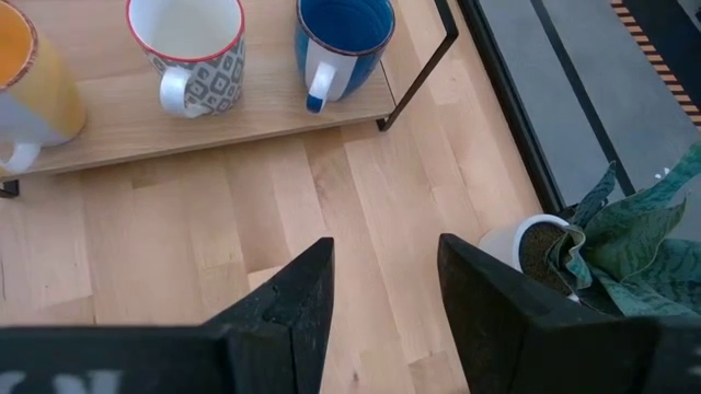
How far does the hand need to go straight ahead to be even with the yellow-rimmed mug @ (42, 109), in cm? 17.5 centimeters in the pointing direction.
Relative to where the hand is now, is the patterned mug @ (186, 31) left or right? Left!
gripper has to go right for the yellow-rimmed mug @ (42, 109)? No
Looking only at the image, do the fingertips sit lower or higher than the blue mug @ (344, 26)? In the image, the fingertips appear lower than the blue mug @ (344, 26).
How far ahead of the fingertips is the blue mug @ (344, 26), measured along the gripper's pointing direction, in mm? Around 287 millimeters to go.
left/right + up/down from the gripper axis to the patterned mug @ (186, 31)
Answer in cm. To line the gripper up with the patterned mug @ (186, 31) in its own frame, it should move 14.0 centimeters to the left and 7.9 centimeters up.
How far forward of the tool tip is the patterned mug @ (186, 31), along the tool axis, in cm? I'd say 20.7 centimeters.
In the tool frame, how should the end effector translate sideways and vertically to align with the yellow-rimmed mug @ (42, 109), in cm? Move 24.5 centimeters to the left and 2.2 centimeters up.
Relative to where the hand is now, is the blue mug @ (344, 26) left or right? I'm going with left.
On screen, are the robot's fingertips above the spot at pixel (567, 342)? Yes.
